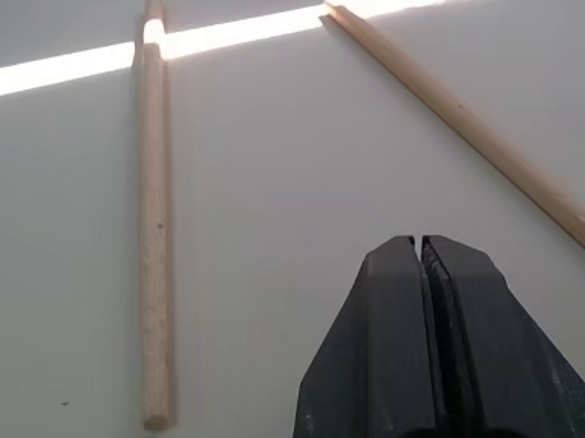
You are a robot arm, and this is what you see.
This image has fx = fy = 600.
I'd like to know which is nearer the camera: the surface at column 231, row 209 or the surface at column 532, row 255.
The surface at column 532, row 255.
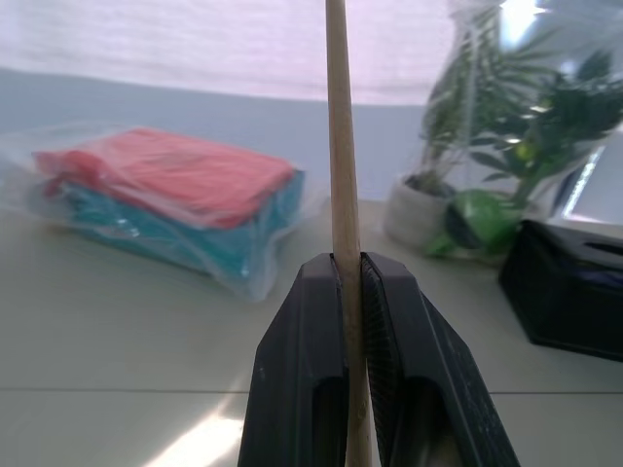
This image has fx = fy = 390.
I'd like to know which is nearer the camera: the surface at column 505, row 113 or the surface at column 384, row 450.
The surface at column 384, row 450.
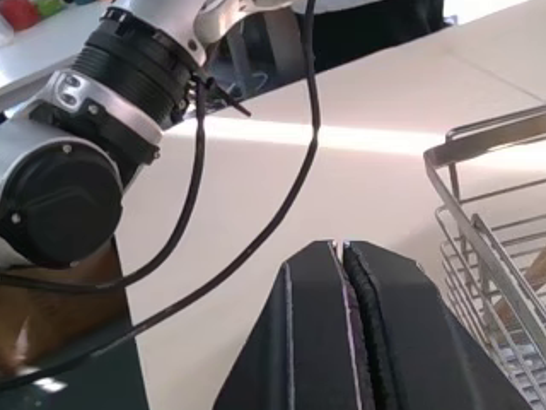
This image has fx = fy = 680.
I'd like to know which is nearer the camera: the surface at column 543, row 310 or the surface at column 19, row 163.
The surface at column 543, row 310.
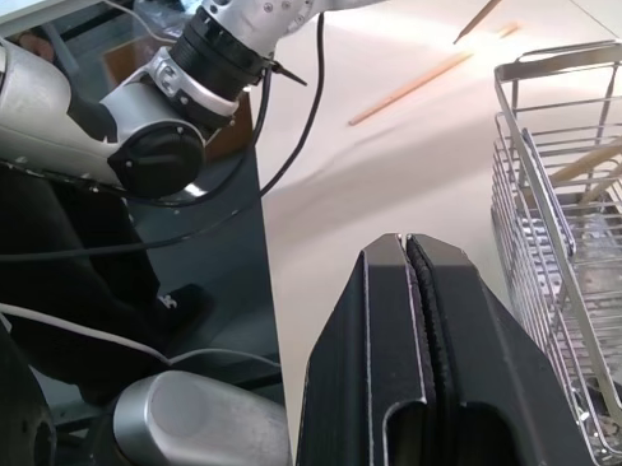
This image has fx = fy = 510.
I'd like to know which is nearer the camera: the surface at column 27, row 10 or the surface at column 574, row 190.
The surface at column 574, row 190.
